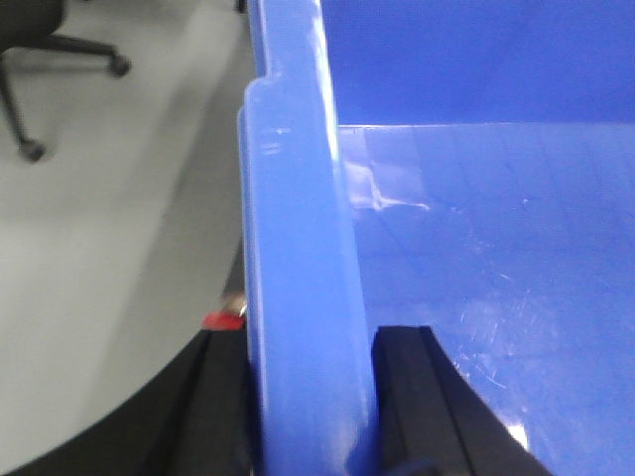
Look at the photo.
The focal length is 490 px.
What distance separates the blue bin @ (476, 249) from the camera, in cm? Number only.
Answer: 30.2
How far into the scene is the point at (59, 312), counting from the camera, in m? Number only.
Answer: 1.203
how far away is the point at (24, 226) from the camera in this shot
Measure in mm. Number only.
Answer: 1272
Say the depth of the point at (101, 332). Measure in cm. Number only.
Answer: 120.6
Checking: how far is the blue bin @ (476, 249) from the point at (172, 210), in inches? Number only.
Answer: 46.3
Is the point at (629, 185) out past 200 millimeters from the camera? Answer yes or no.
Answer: Yes.
